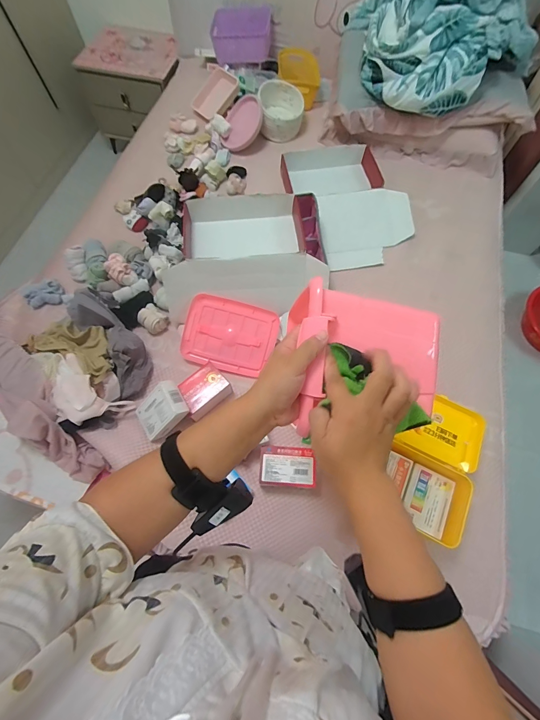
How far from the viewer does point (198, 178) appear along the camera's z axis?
126.0 cm

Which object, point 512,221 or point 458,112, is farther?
point 512,221

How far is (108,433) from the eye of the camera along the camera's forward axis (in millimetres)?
857

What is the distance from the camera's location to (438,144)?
1335 millimetres

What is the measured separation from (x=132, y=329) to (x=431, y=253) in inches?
41.63

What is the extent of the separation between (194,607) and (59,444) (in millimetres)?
743

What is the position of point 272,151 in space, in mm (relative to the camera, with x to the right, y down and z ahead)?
(13, -912, 1422)

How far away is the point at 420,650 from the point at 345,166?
1545 mm

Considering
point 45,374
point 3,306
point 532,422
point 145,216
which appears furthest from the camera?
point 532,422

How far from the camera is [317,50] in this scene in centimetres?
153.6

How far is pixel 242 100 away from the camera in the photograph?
1.427 m

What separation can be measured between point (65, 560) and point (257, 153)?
1.572 metres

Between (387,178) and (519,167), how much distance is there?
0.763 m

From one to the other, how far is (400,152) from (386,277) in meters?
0.688

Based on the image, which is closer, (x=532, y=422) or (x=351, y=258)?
(x=351, y=258)

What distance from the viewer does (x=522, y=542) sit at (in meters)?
1.431

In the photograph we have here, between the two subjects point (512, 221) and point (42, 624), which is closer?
point (42, 624)

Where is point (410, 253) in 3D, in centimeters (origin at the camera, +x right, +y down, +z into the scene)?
(49.9, -37.9, 115.3)

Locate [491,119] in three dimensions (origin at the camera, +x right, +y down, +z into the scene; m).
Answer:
(0.826, -0.898, 1.214)

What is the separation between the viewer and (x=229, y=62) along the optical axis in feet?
4.945

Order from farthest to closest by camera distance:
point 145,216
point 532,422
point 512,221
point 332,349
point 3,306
point 512,221, point 532,422, point 145,216, point 3,306, point 332,349

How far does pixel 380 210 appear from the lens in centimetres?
115.5

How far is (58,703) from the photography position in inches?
7.72
